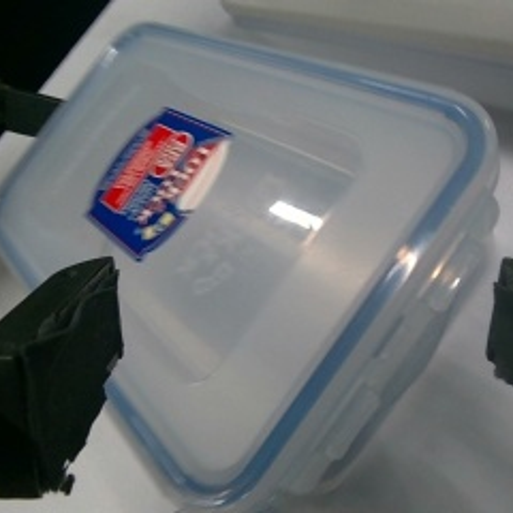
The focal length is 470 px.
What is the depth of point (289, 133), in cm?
14.4
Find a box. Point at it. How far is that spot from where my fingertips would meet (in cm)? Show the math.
Where the fingertips would meet: at (301, 283), depth ≈ 11.2 cm
Box: at (251, 246), depth ≈ 13.1 cm
Ahead = object depth − fingertip depth = 13.1 − 11.2 = 1.9 cm
Right of the fingertips ≈ -1.2 cm
Down from the fingertips ≈ -0.9 cm
Straight-line distance = √(ahead² + right² + down²) = √(1.9² + (-1.2)² + (-0.9)²) = 2.4 cm
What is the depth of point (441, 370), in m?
0.157
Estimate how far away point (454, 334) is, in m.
0.160
